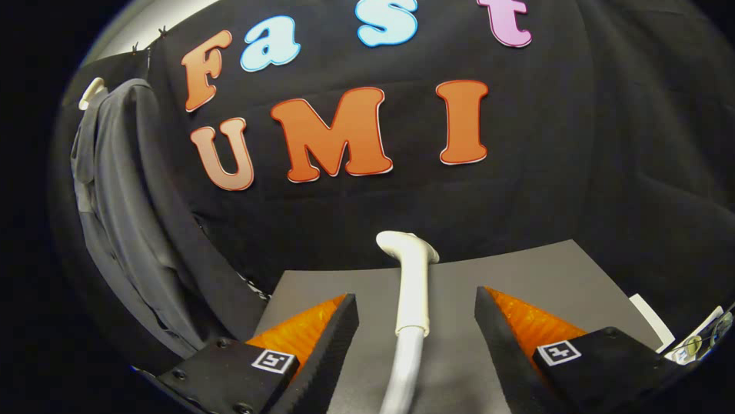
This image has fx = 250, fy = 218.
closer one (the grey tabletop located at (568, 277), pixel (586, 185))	The grey tabletop located at (568, 277)
